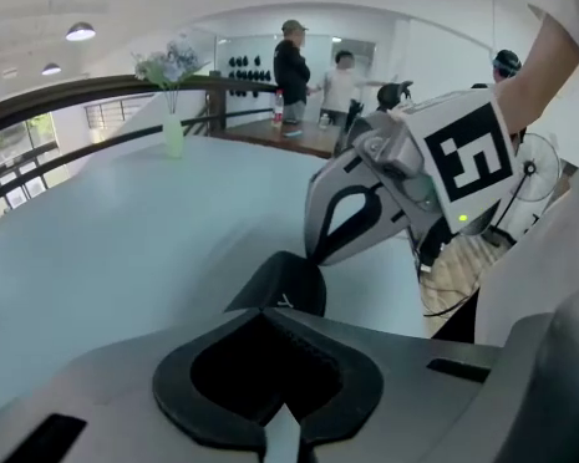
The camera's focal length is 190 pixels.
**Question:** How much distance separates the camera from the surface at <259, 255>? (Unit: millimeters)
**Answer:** 236

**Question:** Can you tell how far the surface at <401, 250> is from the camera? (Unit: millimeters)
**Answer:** 291

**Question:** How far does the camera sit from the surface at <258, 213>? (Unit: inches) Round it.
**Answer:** 12

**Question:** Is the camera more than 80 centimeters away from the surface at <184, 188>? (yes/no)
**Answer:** No.

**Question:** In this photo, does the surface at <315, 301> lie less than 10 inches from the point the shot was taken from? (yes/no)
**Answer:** Yes.

